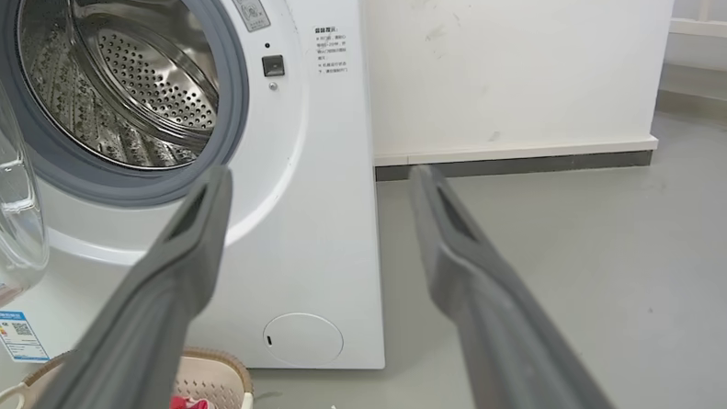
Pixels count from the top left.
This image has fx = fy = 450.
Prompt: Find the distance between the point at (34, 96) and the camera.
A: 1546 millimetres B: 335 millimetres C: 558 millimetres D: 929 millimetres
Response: C: 558 millimetres

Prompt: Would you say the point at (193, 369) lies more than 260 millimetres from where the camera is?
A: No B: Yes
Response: B: Yes

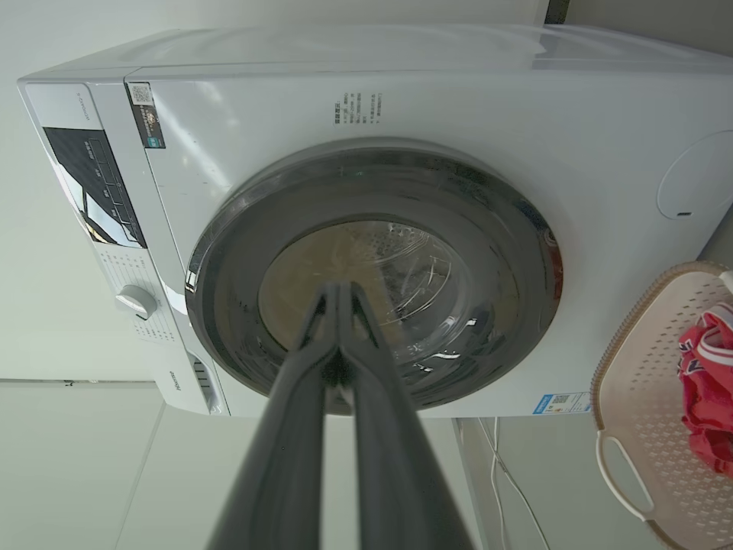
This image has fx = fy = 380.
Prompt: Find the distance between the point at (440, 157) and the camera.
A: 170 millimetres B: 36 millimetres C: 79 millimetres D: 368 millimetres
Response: D: 368 millimetres

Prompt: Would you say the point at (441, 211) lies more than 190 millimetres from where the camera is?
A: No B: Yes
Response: B: Yes

